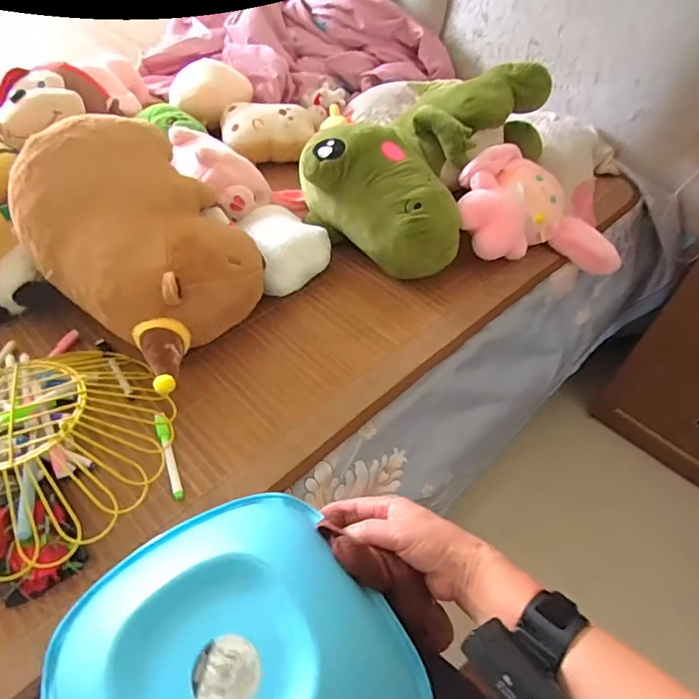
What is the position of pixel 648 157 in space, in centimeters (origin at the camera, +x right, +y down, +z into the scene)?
(59.6, -38.2, 100.3)

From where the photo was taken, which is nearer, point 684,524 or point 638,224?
point 638,224

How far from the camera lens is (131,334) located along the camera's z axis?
0.589 metres

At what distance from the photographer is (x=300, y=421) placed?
60.4cm

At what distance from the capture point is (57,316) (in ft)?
2.291

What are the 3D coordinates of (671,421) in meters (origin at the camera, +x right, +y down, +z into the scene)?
(0.713, 0.160, 1.115)

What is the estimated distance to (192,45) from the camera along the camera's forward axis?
3.878 ft

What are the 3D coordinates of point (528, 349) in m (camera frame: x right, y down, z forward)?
(0.285, -0.001, 0.800)

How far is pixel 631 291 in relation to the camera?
998mm

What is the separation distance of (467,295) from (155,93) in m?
0.902

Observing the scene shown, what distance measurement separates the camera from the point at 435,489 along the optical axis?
71.3 cm

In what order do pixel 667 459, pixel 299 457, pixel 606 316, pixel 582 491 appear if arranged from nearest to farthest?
pixel 299 457, pixel 606 316, pixel 667 459, pixel 582 491

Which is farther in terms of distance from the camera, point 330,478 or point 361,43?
point 361,43

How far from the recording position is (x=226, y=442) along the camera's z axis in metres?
0.585

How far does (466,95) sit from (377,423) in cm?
55.6

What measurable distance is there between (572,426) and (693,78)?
0.777 metres

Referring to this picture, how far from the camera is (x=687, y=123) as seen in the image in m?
0.950

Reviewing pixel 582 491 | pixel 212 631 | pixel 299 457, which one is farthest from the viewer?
pixel 582 491

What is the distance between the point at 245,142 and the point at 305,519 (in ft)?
2.505

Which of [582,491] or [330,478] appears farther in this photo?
[582,491]

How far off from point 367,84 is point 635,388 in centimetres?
94.4

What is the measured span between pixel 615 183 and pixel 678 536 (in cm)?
87.7

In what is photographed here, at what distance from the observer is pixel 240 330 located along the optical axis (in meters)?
0.701
